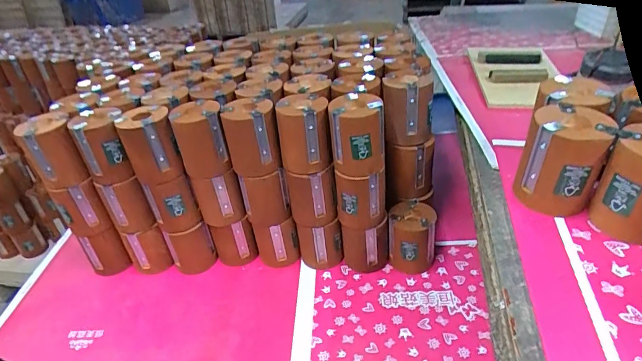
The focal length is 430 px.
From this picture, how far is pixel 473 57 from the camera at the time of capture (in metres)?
0.90

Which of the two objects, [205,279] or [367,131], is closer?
[367,131]

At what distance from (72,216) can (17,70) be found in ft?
3.77

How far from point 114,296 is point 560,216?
2.339ft

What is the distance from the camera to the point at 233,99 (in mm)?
676

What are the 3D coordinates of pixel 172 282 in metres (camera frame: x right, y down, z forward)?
(-0.268, 0.183, 0.766)

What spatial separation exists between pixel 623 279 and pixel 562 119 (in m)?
0.18

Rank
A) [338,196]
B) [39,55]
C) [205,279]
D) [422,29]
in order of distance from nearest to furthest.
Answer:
1. [338,196]
2. [205,279]
3. [422,29]
4. [39,55]

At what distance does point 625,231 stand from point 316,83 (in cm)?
47.9

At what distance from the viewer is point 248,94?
0.69 metres

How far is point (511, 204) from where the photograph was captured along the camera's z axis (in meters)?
0.50

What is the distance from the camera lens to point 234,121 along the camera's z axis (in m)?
0.62

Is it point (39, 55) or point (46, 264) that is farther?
point (39, 55)

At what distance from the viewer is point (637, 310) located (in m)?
0.38

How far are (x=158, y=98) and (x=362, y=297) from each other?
46.1 cm

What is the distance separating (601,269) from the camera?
1.370 ft

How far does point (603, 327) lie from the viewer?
1.194 feet

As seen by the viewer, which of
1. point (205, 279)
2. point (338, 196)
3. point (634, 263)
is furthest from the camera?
point (205, 279)

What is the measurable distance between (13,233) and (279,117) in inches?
43.93

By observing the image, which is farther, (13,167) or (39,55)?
(39,55)

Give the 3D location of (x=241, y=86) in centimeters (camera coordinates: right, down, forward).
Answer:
(-13.2, -15.6, 70.9)

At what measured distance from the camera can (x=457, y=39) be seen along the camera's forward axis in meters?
1.03

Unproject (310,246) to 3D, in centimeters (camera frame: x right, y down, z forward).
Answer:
(-1.8, 11.5, 74.6)
